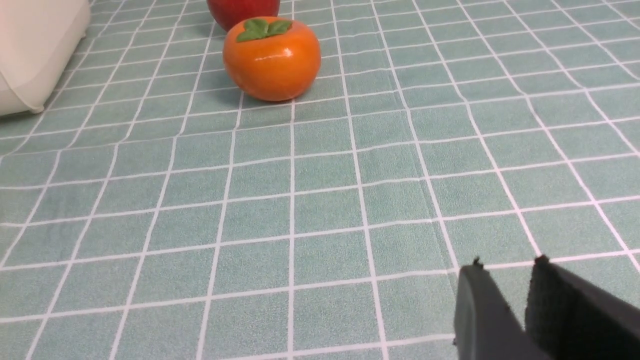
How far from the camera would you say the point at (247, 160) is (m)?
Close to 0.36 m.
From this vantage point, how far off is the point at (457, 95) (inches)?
15 in, roughly.
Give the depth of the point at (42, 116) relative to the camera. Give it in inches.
Its depth is about 17 in.
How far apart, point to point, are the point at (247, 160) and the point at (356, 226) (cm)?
It's about 11 cm.
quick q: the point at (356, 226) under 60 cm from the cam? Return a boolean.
True
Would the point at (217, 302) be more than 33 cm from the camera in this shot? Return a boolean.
False
